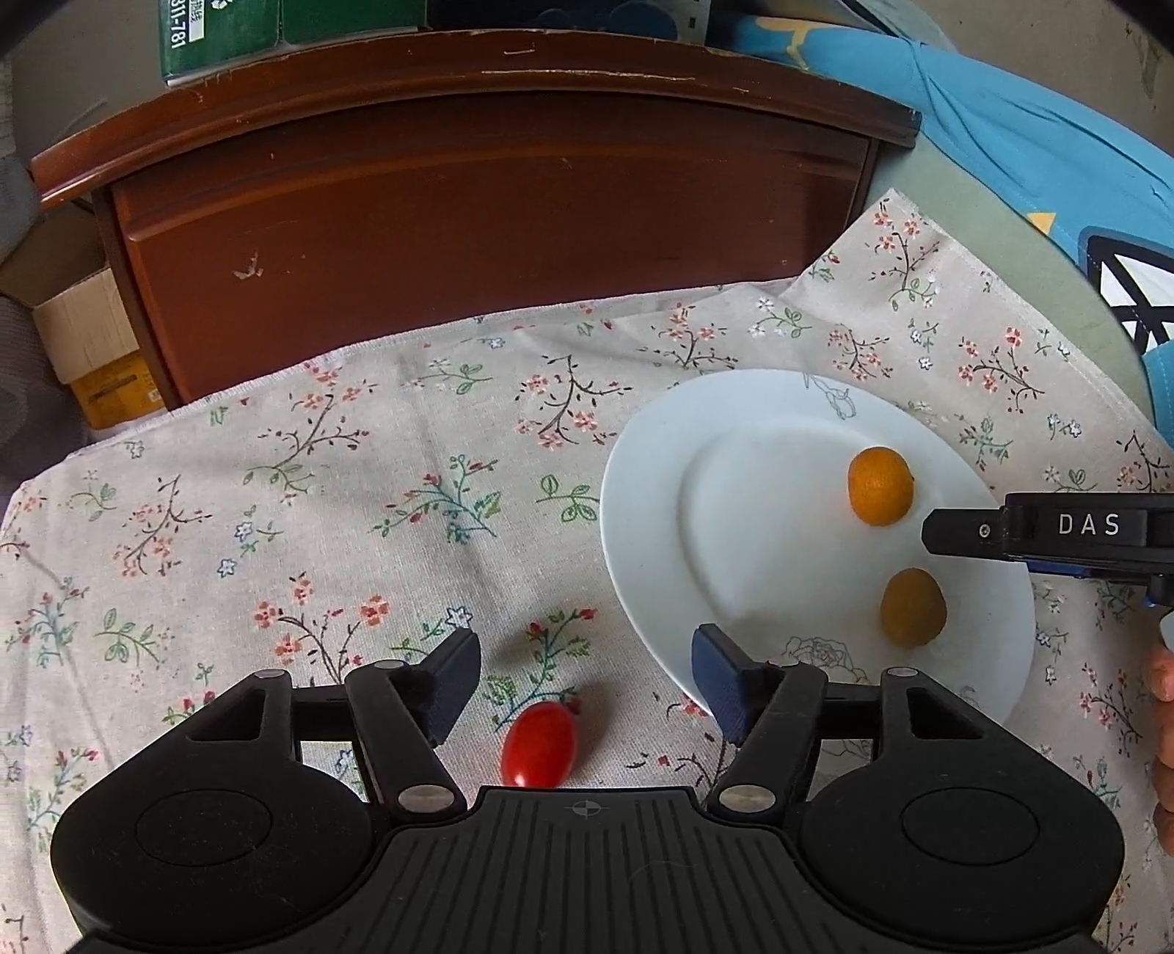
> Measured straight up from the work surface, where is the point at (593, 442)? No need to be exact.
~0 centimetres
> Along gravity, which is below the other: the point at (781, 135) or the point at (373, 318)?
the point at (373, 318)
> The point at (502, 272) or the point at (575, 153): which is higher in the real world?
the point at (575, 153)
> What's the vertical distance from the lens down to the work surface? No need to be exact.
~17 centimetres
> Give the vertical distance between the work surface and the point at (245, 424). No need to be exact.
~0 centimetres
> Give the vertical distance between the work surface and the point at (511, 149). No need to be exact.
~10 centimetres
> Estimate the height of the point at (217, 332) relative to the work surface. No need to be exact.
~4 centimetres
